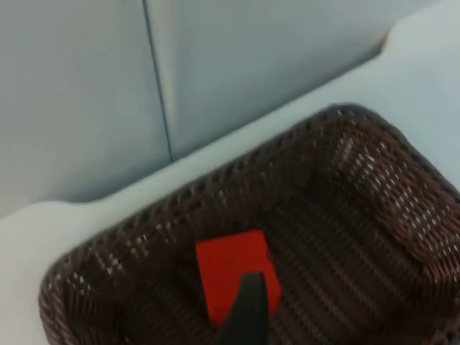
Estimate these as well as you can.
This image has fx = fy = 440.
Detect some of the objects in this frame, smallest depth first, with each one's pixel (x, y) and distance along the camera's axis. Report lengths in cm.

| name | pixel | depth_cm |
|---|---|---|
| red cube | [223, 261] | 29.9 |
| brown wicker basket | [362, 232] | 36.8 |

